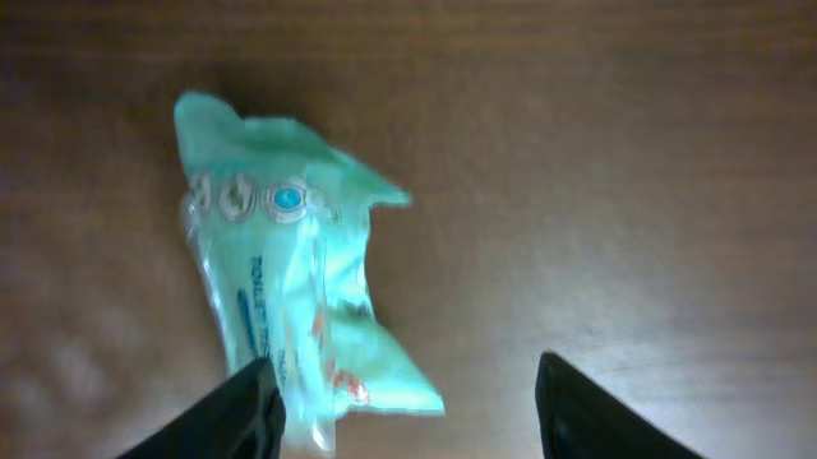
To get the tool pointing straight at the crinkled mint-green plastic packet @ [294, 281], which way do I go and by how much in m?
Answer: 0.03 metres to the left; 0.01 metres up
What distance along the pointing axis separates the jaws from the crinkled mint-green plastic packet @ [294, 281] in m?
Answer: 0.03 metres
